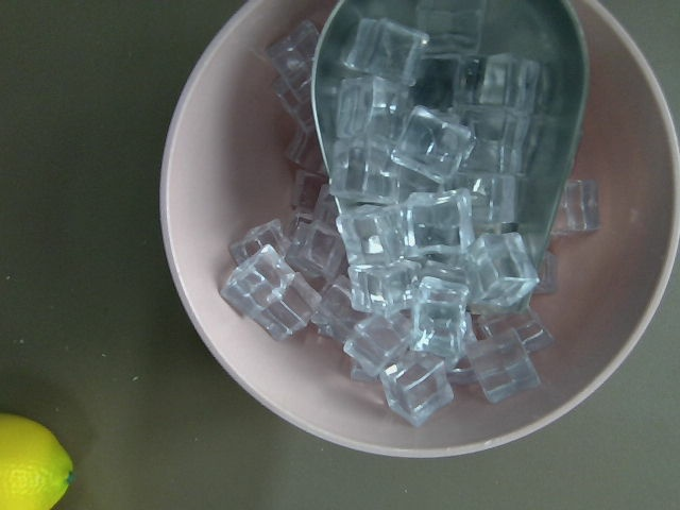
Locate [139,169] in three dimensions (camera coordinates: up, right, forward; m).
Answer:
(0.050, -0.121, 0.295)

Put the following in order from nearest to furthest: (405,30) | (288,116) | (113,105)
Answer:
1. (405,30)
2. (288,116)
3. (113,105)

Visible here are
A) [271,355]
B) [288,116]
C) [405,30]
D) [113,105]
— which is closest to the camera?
[405,30]

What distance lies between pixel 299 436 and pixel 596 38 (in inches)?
10.24

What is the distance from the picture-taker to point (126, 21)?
11.35 inches

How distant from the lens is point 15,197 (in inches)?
11.76

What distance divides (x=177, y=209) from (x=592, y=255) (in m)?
0.190

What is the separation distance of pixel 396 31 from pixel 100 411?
0.279 m

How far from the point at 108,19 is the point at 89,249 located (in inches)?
5.38

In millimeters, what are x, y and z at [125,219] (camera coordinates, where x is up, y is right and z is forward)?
(21, -131, 298)

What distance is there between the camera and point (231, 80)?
0.682 ft

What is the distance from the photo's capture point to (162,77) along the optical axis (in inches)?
11.42

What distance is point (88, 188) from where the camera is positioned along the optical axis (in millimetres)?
297

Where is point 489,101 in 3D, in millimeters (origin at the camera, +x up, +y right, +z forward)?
(60, 59, 195)

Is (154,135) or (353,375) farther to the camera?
(154,135)

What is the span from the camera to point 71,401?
0.308 m

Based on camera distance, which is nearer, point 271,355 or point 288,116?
point 271,355

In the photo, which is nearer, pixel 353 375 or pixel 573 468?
pixel 353 375

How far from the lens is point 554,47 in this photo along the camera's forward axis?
6.98 inches

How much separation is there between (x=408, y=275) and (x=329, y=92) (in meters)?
0.082

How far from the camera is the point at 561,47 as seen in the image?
0.173 metres

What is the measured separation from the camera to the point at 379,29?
0.192 metres

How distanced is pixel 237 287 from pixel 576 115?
15.3cm
